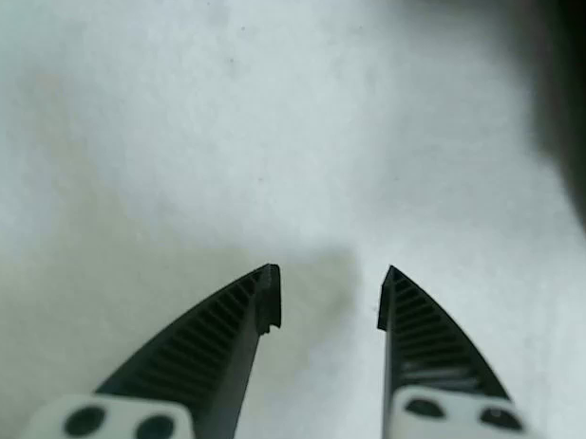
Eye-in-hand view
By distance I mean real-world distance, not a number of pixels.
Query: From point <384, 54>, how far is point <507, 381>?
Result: Around 11.2 cm
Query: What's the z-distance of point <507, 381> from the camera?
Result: Around 13.7 cm
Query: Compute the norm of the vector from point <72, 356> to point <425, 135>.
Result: Around 13.4 cm
